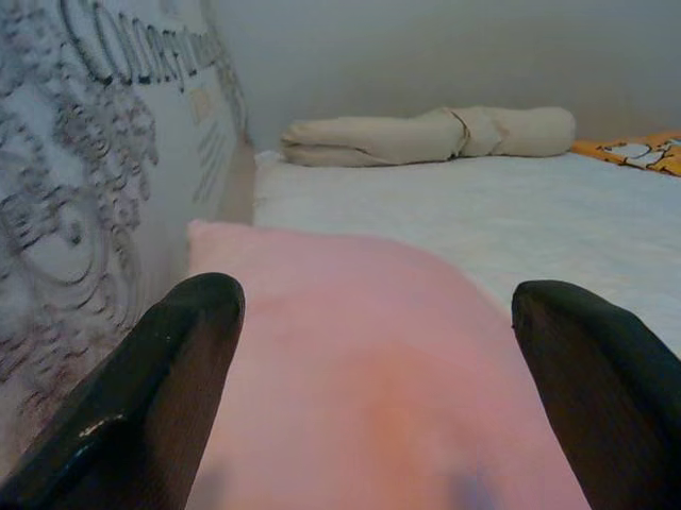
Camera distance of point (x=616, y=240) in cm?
Its depth is about 71.6 centimetres.
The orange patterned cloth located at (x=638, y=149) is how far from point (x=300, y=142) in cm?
95.2 centimetres or so.
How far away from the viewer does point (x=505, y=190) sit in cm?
It's 96.1 centimetres away.
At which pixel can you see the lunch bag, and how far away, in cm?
I can't tell, because I don't see any lunch bag.
